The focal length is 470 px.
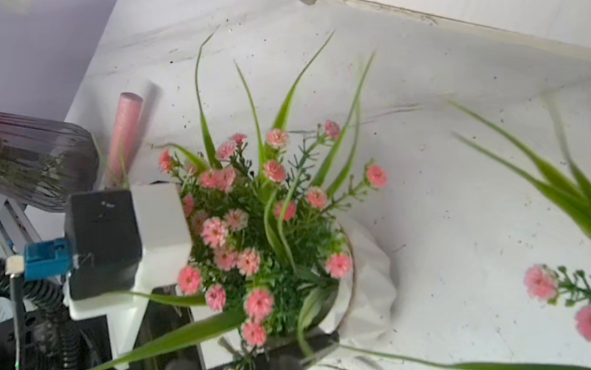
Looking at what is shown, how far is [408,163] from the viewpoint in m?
0.348

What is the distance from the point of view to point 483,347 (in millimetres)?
308

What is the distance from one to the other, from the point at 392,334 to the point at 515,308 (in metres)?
0.076

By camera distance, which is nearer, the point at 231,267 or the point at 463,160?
the point at 231,267

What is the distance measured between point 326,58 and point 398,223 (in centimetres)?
14.3

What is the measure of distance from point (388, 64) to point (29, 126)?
0.398 metres

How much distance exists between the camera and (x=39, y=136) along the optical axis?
20.03 inches

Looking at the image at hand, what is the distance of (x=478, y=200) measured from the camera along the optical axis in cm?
32.1

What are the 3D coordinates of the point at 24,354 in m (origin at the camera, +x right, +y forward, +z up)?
(-0.122, 0.205, -0.070)

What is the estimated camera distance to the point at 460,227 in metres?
0.324

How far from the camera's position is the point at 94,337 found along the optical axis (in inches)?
9.14

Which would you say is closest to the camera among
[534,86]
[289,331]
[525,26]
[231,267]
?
[231,267]

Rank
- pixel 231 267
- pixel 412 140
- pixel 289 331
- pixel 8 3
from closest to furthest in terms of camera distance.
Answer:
pixel 231 267 < pixel 289 331 < pixel 412 140 < pixel 8 3

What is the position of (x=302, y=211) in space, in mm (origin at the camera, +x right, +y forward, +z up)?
(1, 216, -10)

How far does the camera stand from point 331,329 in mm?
261

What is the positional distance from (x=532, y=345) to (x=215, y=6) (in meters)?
0.390

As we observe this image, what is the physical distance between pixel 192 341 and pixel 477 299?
0.182m

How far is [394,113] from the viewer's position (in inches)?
14.15

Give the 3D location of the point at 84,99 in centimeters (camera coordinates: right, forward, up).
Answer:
(-29.0, 60.0, 10.9)

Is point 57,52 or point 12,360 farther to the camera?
point 57,52

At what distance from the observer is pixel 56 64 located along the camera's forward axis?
0.608 metres

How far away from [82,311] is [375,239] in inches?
8.65
